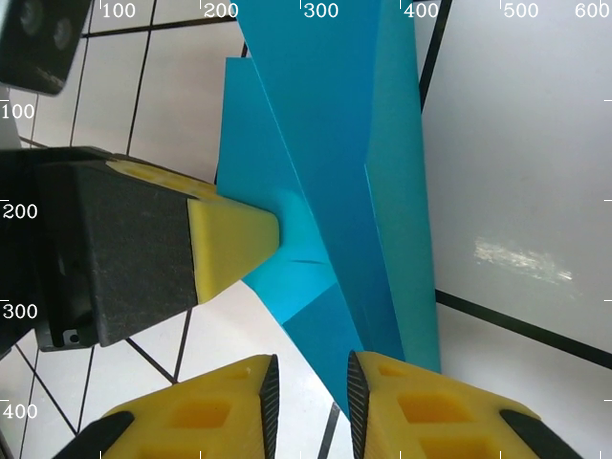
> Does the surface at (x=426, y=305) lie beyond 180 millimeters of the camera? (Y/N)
N
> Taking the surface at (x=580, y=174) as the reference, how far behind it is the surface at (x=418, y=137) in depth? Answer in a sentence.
The surface at (x=418, y=137) sits deeper in the scene than the surface at (x=580, y=174), by 25 millimeters.
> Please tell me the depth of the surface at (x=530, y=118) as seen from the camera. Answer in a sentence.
The z-distance from the camera to the surface at (x=530, y=118) is 111 millimeters.
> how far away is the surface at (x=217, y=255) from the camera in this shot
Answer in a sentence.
As far as I can tell, the surface at (x=217, y=255) is 123 millimeters from the camera.
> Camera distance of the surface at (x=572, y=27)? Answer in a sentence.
The camera depth at the surface at (x=572, y=27) is 106 millimeters.
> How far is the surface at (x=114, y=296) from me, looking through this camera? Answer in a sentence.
From where the picture was taken, the surface at (x=114, y=296) is about 117 millimeters away.
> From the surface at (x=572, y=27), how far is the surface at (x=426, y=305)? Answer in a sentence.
In the real scene, the surface at (x=572, y=27) and the surface at (x=426, y=305) are separated by 90 millimeters, point to point.
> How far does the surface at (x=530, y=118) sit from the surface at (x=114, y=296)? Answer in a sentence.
The 3D distance between the surface at (x=114, y=296) and the surface at (x=530, y=118) comes to 138 millimeters.
